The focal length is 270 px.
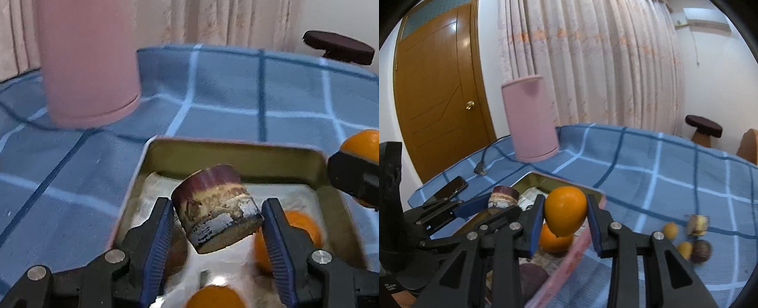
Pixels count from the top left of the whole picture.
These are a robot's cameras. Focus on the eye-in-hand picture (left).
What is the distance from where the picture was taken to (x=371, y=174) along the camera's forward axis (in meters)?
0.093

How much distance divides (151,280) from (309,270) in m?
0.049

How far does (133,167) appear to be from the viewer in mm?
256

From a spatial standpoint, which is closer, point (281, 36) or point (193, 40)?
point (193, 40)

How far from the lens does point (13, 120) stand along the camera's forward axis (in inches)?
12.17

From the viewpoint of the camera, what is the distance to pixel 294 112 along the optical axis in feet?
1.129

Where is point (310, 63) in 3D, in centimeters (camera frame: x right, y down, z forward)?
(18.9, -14.2, 37.7)

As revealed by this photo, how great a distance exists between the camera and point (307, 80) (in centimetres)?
36.9

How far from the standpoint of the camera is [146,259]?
0.081 meters

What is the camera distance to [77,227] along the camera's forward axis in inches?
7.72

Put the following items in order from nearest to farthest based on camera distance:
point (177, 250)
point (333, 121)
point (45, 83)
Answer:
1. point (177, 250)
2. point (45, 83)
3. point (333, 121)

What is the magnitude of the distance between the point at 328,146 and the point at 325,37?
79.08 inches

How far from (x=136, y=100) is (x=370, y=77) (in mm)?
372

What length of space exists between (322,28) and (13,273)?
273.8 cm

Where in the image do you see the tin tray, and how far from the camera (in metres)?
(234, 150), 0.222 metres

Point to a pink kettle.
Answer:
(83, 31)

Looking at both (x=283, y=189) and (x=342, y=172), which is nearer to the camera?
(x=342, y=172)

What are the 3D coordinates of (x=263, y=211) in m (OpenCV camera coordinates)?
(0.031, 0.025, 0.111)

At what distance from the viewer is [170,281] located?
0.540 ft
